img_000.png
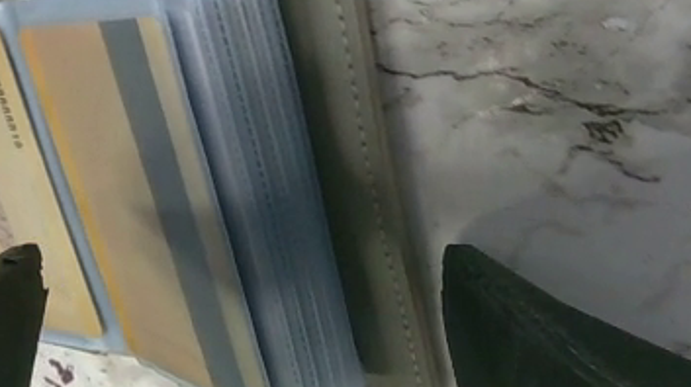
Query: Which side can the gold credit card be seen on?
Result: left
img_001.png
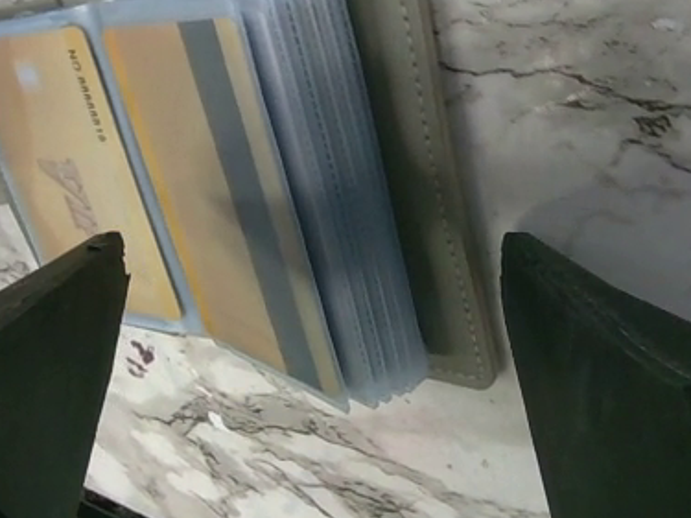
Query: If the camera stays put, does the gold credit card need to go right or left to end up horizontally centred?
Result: right
